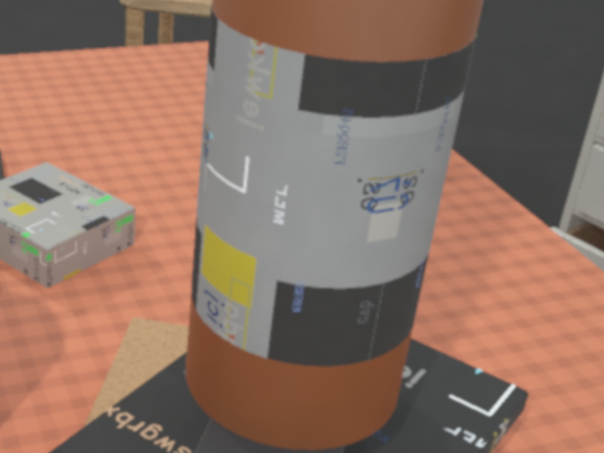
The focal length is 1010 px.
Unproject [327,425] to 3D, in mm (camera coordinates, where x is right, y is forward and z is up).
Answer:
(9, 376, -74)

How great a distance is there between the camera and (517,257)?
677 millimetres

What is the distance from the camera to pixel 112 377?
47.1cm

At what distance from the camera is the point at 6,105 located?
0.795 m

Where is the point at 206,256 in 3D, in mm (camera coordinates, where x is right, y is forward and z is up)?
(-35, 364, -11)

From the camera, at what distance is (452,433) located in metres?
0.450

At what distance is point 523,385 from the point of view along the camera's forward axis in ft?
1.830

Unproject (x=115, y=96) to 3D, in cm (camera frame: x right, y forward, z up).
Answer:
(-15.5, 83.3, 10.9)

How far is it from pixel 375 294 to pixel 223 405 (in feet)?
0.251

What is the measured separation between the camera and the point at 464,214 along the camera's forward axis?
720 mm

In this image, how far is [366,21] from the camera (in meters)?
0.297

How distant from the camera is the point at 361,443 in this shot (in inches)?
17.19

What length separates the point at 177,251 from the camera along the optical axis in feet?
2.080
